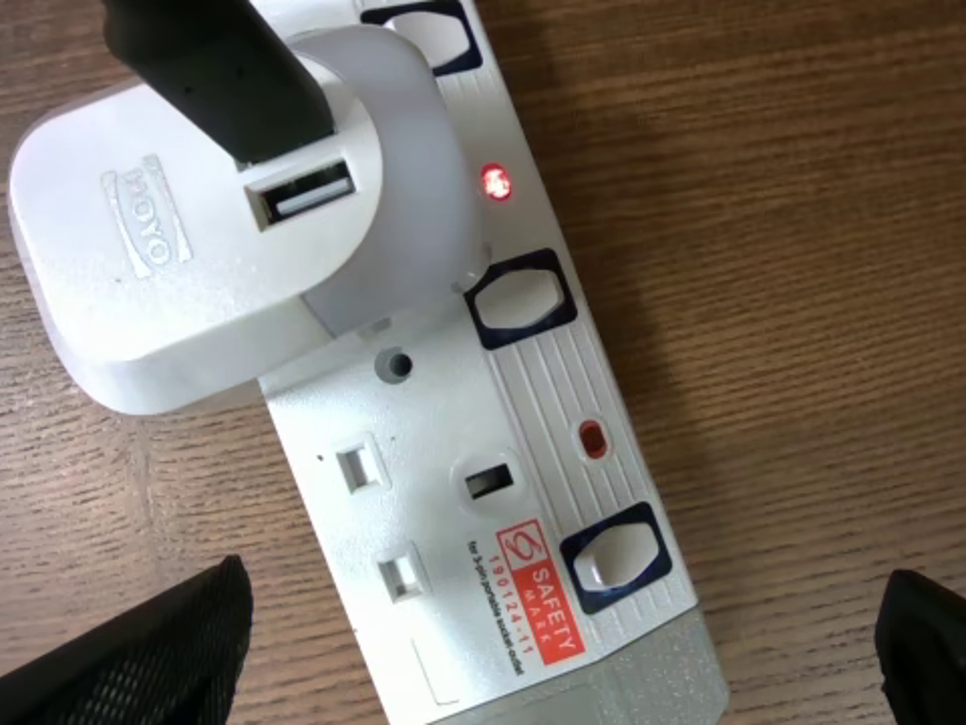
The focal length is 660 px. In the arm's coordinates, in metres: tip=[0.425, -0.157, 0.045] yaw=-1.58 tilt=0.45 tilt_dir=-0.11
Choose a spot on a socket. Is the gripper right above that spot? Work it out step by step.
Socket: at (512, 504)
Where the gripper would land: (558, 546)
Gap right in the picture ≈ -0.009 m
Gap up in the picture ≈ 0.008 m
Picture right, in the arm's axes = (cos(yaw), sin(yaw)) = (cos(-1.58), sin(-1.58)) = (-0.009, -1.000)
Picture up, in the arm's axes = (-sin(yaw), cos(yaw)) = (1.000, -0.009)
Move = gap right * picture right + gap up * picture up = -0.009 * (-0.009, -1.000) + 0.008 * (1.000, -0.009) = (0.008, 0.009) m
New position = tip + move = (0.425, -0.157) + (0.008, 0.009) = (0.433, -0.148) m
Distance to move = sqrt(0.008^2 + 0.009^2) = 0.012 m
Lined up (within 0.02 m)? 0.012 < 0.02, so yes
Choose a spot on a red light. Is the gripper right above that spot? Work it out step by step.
Red light: at (498, 186)
Where the gripper would land: (558, 546)
Gap right in the picture ≈ -0.012 m
Gap up in the picture ≈ 0.068 m
Picture right, in the arm's axes = (cos(yaw), sin(yaw)) = (cos(-1.58), sin(-1.58)) = (-0.009, -1.000)
Picture up, in the arm's axes = (-sin(yaw), cos(yaw)) = (1.000, -0.009)
Move = gap right * picture right + gap up * picture up = -0.012 * (-0.009, -1.000) + 0.068 * (1.000, -0.009) = (0.068, 0.011) m
New position = tip + move = (0.425, -0.157) + (0.068, 0.011) = (0.493, -0.146) m
Distance to move = sqrt(0.068^2 + 0.011^2) = 0.069 m
Lined up (within 0.02 m)? 0.069 >= 0.02, so no
